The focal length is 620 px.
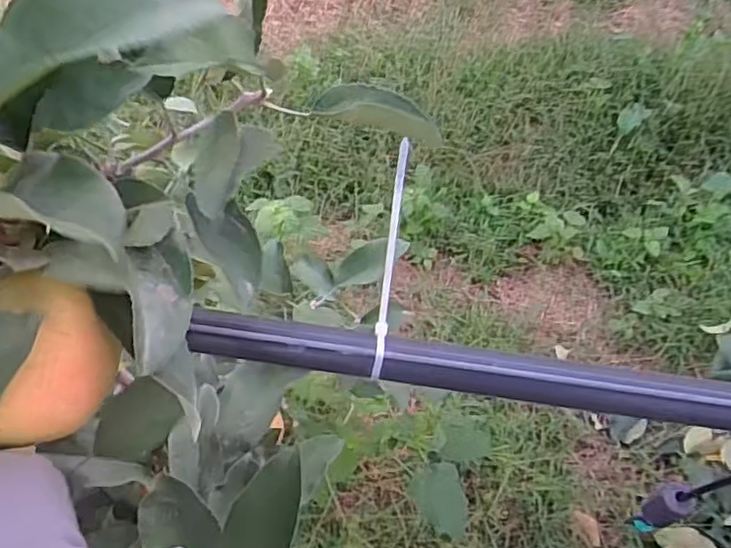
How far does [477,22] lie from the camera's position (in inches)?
78.87

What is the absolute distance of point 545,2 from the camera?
1.985 meters

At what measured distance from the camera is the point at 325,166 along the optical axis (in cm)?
166.7

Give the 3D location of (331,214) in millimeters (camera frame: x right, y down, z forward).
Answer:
(-91, -159, 1656)

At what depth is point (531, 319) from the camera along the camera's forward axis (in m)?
1.385

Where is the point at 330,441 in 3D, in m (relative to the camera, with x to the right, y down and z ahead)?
(-0.031, 0.149, 0.554)

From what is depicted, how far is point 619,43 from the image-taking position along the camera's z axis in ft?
5.751

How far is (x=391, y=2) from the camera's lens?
2043mm

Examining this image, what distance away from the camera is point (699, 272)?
139.3 centimetres

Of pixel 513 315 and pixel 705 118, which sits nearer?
pixel 513 315

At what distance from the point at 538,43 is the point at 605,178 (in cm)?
46.9

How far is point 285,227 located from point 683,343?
859 millimetres

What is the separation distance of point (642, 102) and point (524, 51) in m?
0.357

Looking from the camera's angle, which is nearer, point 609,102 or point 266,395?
point 266,395

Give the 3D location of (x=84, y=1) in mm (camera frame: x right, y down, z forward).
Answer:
(-85, -82, 187)

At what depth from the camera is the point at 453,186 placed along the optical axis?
1582mm

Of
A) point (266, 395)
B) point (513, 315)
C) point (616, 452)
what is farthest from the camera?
point (513, 315)

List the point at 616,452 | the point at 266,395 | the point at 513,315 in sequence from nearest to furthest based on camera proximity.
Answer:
the point at 266,395 → the point at 616,452 → the point at 513,315

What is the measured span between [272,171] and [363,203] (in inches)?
9.80

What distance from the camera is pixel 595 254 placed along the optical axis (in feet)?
4.829

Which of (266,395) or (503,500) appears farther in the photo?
(503,500)

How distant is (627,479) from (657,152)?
889 millimetres

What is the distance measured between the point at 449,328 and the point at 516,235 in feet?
1.169
